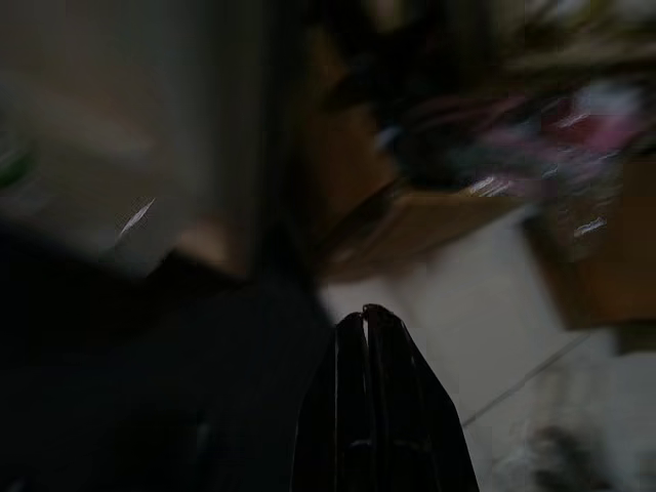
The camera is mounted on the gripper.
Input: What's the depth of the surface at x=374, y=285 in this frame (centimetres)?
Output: About 75.5 centimetres
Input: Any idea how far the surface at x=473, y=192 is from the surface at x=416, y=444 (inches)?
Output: About 14.5 inches
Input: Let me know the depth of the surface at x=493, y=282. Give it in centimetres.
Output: About 80.8 centimetres
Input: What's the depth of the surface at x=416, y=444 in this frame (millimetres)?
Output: About 68 millimetres
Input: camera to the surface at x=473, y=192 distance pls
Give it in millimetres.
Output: About 404 millimetres
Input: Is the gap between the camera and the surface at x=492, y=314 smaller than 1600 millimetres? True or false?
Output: True
